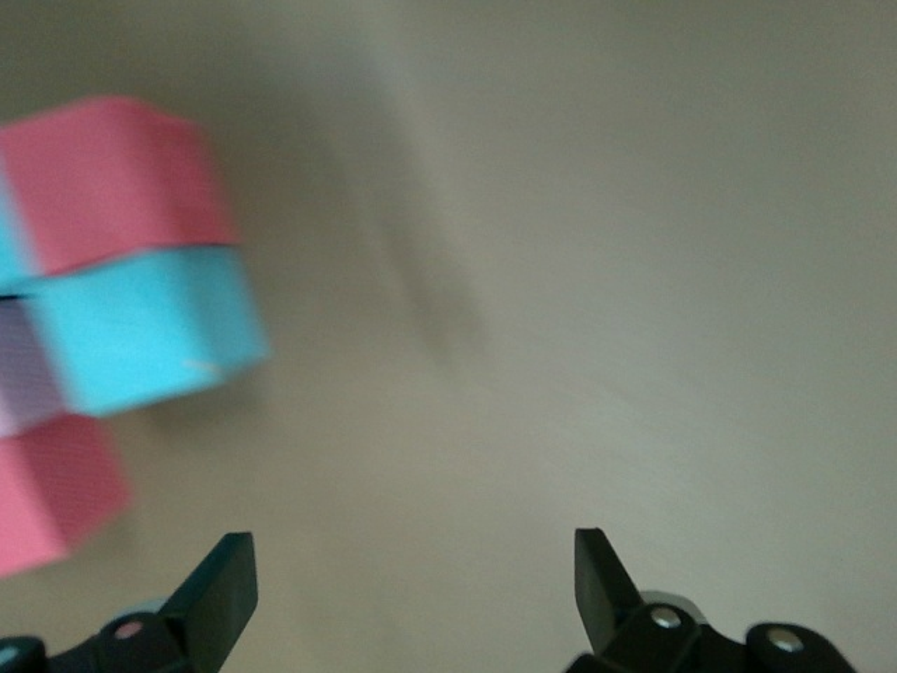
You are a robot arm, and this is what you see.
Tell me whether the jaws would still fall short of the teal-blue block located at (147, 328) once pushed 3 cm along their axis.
Yes
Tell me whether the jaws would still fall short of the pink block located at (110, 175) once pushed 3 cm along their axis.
Yes
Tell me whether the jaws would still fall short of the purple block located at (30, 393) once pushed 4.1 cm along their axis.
Yes
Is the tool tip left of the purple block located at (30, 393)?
No
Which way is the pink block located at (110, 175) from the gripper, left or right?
Left
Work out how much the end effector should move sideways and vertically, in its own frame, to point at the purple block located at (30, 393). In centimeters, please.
Left: 18.9 cm; up: 2.3 cm
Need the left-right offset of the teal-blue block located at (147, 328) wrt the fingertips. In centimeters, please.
Left: 11.3 cm
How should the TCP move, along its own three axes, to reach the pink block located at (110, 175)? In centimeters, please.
Left: 12.2 cm; up: 11.7 cm; forward: 6.2 cm
